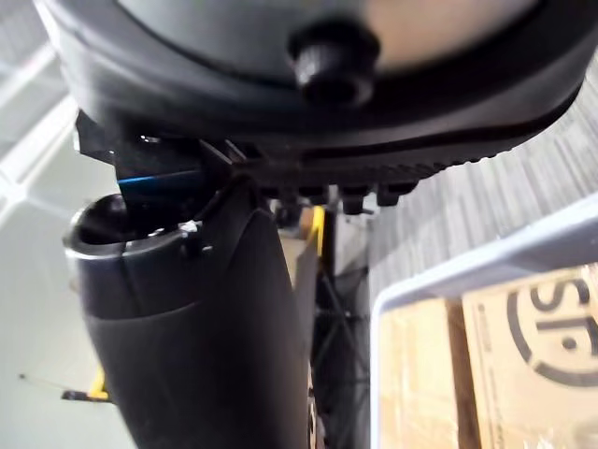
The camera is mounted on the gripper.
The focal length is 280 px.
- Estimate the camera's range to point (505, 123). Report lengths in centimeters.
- 6.0 cm
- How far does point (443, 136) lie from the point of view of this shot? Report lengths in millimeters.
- 61 mm
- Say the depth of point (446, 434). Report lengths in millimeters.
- 271 mm
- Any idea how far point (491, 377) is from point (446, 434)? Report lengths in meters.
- 0.075 m
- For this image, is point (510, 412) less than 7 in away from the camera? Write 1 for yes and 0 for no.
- 0
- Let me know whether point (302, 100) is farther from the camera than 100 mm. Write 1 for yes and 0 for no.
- 0
